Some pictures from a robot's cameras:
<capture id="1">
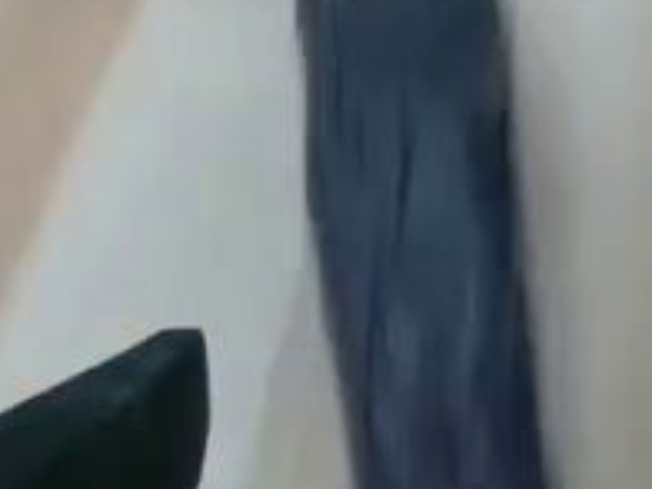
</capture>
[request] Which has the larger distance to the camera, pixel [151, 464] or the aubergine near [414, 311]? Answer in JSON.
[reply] {"answer": "aubergine near [414, 311]"}
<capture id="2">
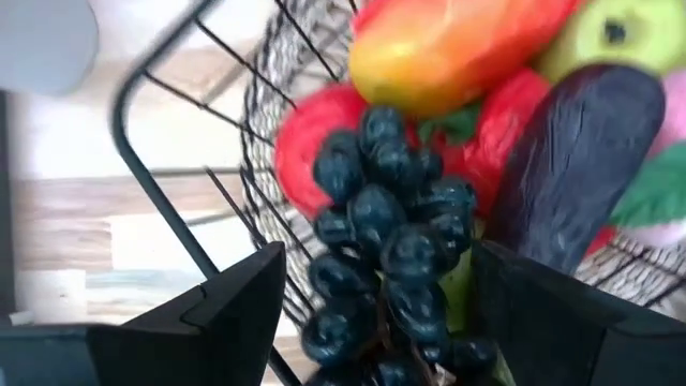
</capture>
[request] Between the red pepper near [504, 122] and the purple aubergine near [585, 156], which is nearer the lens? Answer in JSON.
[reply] {"answer": "purple aubergine"}
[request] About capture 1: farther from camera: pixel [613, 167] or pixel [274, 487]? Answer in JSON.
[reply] {"answer": "pixel [613, 167]"}
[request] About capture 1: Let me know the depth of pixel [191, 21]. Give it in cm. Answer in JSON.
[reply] {"answer_cm": 22.4}
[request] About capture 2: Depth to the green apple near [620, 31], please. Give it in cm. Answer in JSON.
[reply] {"answer_cm": 13.0}
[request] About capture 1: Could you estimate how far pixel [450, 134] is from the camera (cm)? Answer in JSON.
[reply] {"answer_cm": 16.5}
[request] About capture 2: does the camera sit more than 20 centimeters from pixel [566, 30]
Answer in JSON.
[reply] {"answer": false}
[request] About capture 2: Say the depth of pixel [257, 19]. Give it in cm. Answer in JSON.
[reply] {"answer_cm": 25.7}
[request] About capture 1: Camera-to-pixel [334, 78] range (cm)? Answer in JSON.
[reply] {"answer_cm": 17.4}
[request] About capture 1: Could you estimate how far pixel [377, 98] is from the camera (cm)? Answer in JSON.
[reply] {"answer_cm": 16.9}
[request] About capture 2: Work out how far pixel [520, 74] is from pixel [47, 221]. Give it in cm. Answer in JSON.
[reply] {"answer_cm": 34.3}
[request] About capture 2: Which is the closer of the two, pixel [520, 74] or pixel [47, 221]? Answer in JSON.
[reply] {"answer": "pixel [520, 74]"}
